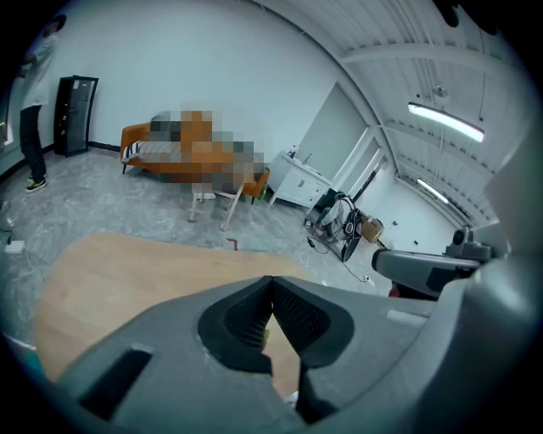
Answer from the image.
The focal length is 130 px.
Query: The surface at (348, 135) further away than the surface at (355, 180)?
Result: No.
Query: Tell me how far into the scene the surface at (333, 172) sits, measured from the camera.
Result: 2.94 m.
Query: distance from the surface at (348, 135) to the surface at (333, 172)?
Result: 0.96 m.
Query: is the surface at (320, 204) behind the surface at (343, 283) depth-wise
Result: Yes.
Query: i need the depth for the surface at (219, 171)
Result: 1.15 m.
